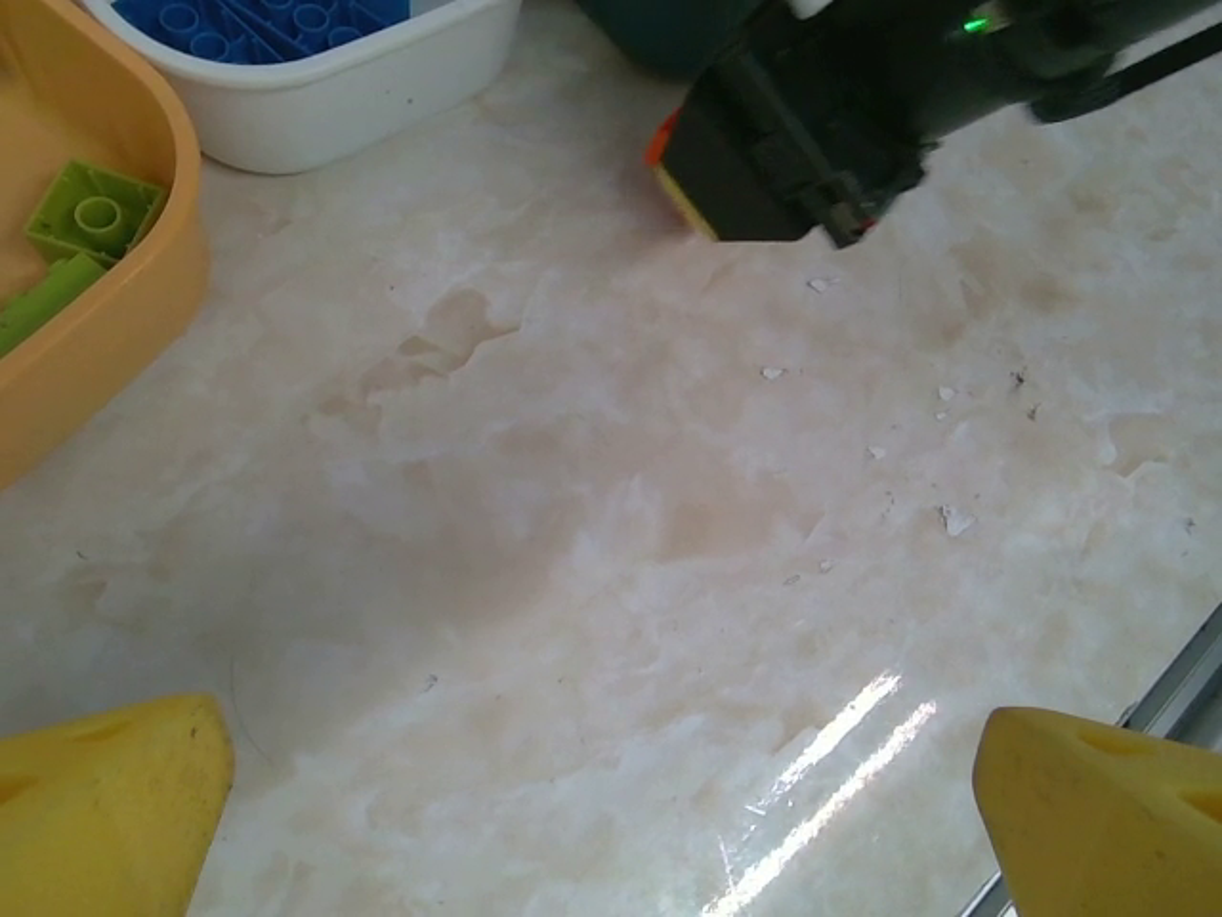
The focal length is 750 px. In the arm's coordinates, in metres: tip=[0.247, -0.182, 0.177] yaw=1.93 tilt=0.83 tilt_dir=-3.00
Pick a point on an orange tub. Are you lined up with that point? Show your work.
Orange tub: pixel (79, 94)
Spot straight below the gripper: (484, 737)
Gap right in the image ≈ -0.149 m
Gap up in the image ≈ 0.196 m
Image right, in the arm's axes = (cos(yaw), sin(yaw)) = (cos(1.93), sin(1.93)) = (-0.352, 0.936)
Image up, in the arm's axes = (-sin(yaw), cos(yaw)) = (-0.936, -0.352)
Move = gap right × image right + gap up × image up = -0.149 × (-0.352, 0.936) + 0.196 × (-0.936, -0.352) = (-0.131, -0.208) m
Target = tip + move = (0.247, -0.182) + (-0.131, -0.208) = (0.116, -0.390) m
Length of the move = √((-0.131)² + (-0.208)²) = 0.246 m
Lined up (within 0.02 m)? 0.246 ≥ 0.02, so no
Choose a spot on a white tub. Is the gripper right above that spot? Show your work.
White tub: pixel (277, 119)
Spot straight below the gripper: (484, 737)
Gap right in the image ≈ -0.082 m
Gap up in the image ≈ 0.185 m
Image right, in the arm's axes = (cos(yaw), sin(yaw)) = (cos(1.93), sin(1.93)) = (-0.352, 0.936)
Image up, in the arm's axes = (-sin(yaw), cos(yaw)) = (-0.936, -0.352)
Move = gap right × image right + gap up × image up = -0.082 × (-0.352, 0.936) + 0.185 × (-0.936, -0.352) = (-0.144, -0.142) m
Target = tip + move = (0.247, -0.182) + (-0.144, -0.142) = (0.103, -0.324) m
Length of the move = √((-0.144)² + (-0.142)²) = 0.202 m
Lined up (within 0.02 m)? 0.202 ≥ 0.02, so no
